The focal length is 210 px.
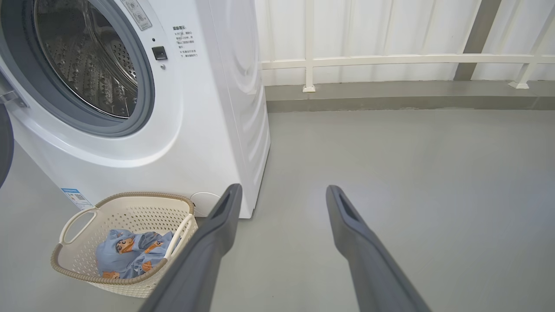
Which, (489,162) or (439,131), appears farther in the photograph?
(439,131)

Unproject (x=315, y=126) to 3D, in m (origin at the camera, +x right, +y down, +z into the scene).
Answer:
(0.181, -0.134, 1.012)

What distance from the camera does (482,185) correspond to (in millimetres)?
620

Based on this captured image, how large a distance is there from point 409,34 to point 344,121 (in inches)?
20.10

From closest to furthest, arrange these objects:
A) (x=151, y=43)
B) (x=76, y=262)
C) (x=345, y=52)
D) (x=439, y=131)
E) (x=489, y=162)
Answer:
(x=151, y=43), (x=76, y=262), (x=489, y=162), (x=439, y=131), (x=345, y=52)

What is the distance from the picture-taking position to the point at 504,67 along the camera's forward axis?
1.033m

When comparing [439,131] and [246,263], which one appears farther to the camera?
[439,131]

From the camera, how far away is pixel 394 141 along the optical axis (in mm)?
853

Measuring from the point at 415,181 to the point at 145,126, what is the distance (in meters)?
0.753

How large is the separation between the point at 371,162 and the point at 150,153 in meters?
0.681

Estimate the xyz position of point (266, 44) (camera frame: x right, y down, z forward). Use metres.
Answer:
(-0.056, -0.560, 1.093)

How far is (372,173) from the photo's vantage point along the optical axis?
719mm

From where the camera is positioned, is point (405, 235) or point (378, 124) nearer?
point (405, 235)

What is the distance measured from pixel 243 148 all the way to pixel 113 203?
0.368m

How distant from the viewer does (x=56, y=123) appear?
47.8 cm

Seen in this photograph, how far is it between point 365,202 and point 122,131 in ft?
2.110

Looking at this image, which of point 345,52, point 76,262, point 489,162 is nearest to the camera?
point 76,262

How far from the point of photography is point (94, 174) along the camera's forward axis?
542mm

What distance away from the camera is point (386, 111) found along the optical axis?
3.489ft

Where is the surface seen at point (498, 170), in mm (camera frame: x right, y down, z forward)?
(703, 48, 661)

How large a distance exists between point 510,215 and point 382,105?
678 millimetres

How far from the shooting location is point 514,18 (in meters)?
0.825

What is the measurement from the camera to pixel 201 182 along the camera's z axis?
51.8 cm
